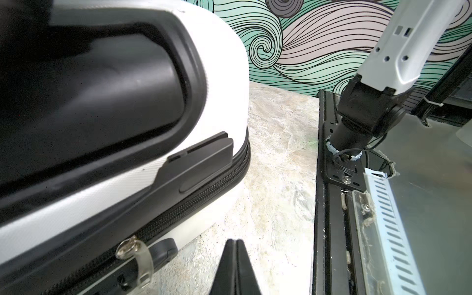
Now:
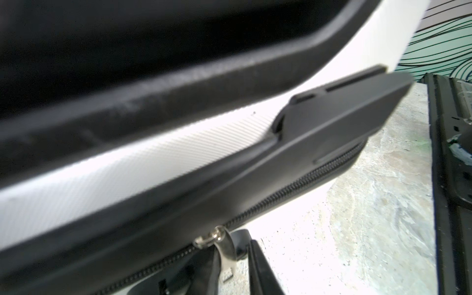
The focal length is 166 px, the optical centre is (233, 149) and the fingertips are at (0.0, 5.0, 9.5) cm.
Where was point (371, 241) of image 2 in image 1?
[278, 218]
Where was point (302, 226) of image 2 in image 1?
[232, 218]
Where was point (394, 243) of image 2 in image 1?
[292, 216]
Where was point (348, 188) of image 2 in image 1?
[265, 182]
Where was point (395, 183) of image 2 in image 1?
[295, 174]
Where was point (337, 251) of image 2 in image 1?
[255, 230]
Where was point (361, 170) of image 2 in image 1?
[274, 168]
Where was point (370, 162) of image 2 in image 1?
[280, 160]
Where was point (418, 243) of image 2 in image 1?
[305, 212]
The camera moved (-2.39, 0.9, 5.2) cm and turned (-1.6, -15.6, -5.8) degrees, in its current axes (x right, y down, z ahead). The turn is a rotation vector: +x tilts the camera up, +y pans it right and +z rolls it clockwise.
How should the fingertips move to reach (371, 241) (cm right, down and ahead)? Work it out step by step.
Match in image 1: (278, 218)
Lens distortion: small
Without the rotation = (278, 218) rotated by (1.6, 15.6, 5.8) degrees = (323, 227)
Disparity in x = 323 - 371 = -48 px
Pixels from centre = 323 - 233 = 90 px
Depth = (focal length × move right - pixels from centre × move ahead) / disparity = (166 × (-2.39) - 90 × 5.2) / (-48) = (-396.74 - 468) / (-48) = -864.74 / (-48) = 18.0 cm
Right of the camera ≈ 15.1 cm
Down from the camera ≈ 9.5 cm
From the fingertips = (right, down, depth) - fingertips = (15.1, 9.5, 18.0) - (0.0, 5.0, 9.5) = (15.1, 4.5, 8.5) cm
Between the fingers? no
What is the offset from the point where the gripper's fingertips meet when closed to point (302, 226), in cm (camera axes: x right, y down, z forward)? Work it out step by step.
Match in image 1: (232, 218)
Lens distortion: small
Without the rotation = (232, 218) rotated by (1.6, 15.6, 5.8) degrees = (271, 216)
Disparity in x = 271 - 302 = -31 px
Pixels from centre = 271 - 233 = 38 px
Depth = (focal length × move right - pixels from centre × move ahead) / disparity = (166 × (-2.39) - 38 × 5.2) / (-31) = (-396.74 - 197.6) / (-31) = -594.34 / (-31) = 19.2 cm
Right of the camera ≈ 8.1 cm
Down from the camera ≈ 8.4 cm
From the fingertips = (right, down, depth) - fingertips = (8.1, 8.4, 19.2) - (0.0, 5.0, 9.5) = (8.1, 3.4, 9.7) cm
Between the fingers? no
